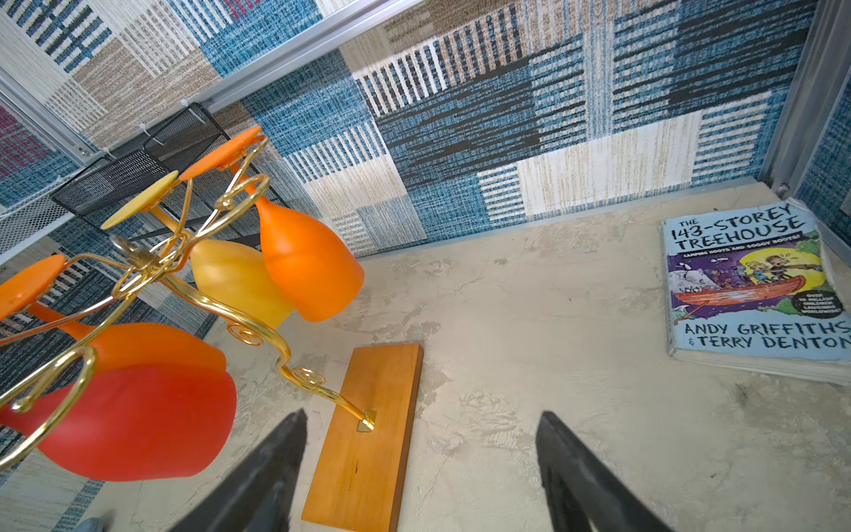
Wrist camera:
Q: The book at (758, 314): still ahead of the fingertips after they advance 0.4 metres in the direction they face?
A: no
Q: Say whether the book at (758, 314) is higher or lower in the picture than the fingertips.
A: higher
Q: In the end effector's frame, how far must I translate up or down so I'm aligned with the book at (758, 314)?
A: 0.091 metres down
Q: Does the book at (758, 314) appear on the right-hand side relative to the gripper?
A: yes
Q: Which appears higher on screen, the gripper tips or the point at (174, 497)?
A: the gripper tips
